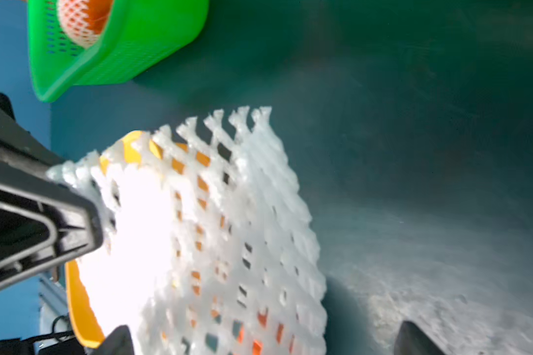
<question>What lateral correction lines the TCP up with the green basket at <159, 7>?</question>
<answer>8.0 centimeters left</answer>
<question>What's the forward offset of the green basket at <159, 7> from the fingertips along the tool axis?</question>
<answer>22.4 centimeters</answer>
<question>What vertical offset, in the gripper frame, lies between the green basket at <159, 7> and the gripper's approach axis?</question>
<answer>7.2 centimeters up</answer>
